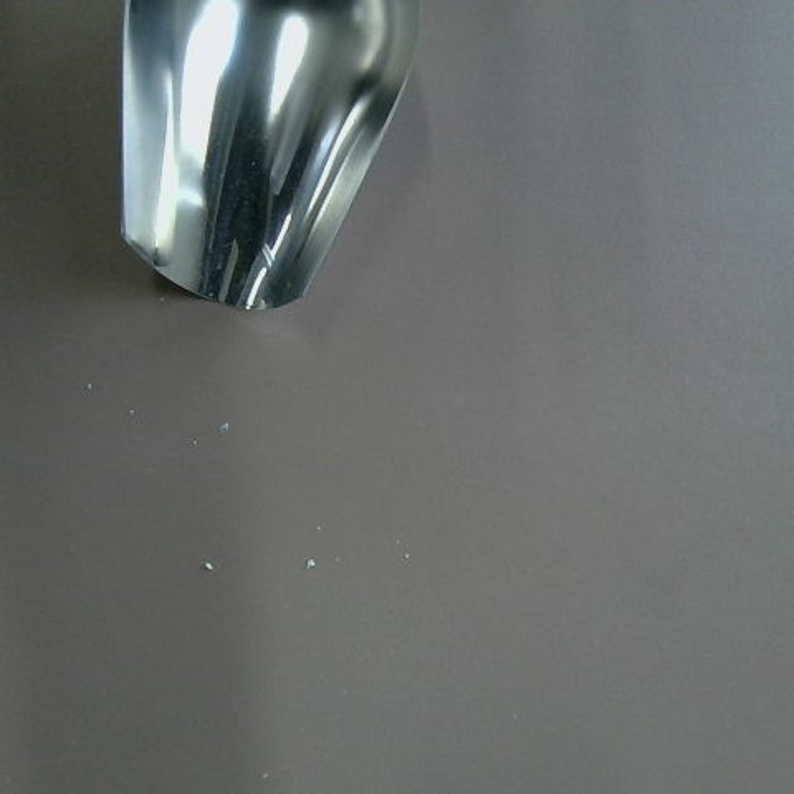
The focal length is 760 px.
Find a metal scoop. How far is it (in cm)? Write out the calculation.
Location: (260, 103)
Edge pixels: (123, 154), (373, 154)
Apparent size = 373 − 123 = 250 px
Physical size ≈ 8.7 cm
Depth = focal length × physical size ÷ apparent size = 760 × 8.7 ÷ 250 = 26.4 cm
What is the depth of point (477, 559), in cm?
30.4
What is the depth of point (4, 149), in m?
0.287
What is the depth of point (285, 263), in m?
0.286
